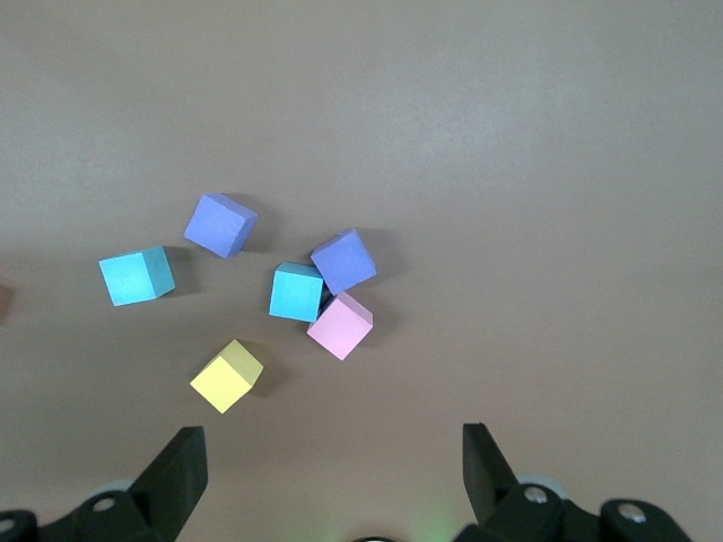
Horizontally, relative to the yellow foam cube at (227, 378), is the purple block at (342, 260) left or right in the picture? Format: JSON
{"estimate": "right"}
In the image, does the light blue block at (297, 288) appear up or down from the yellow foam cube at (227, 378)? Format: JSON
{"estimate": "up"}
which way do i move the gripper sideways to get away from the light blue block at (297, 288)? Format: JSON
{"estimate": "right"}
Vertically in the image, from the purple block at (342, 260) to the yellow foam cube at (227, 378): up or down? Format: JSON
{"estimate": "down"}
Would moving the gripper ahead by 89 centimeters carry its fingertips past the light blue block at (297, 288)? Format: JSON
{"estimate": true}
